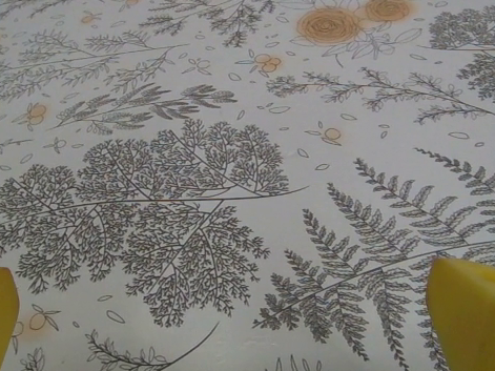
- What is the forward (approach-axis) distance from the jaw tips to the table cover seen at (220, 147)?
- roughly 0.120 metres
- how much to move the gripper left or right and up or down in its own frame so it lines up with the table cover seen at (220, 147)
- right: 0.003 metres, then down: 0.028 metres
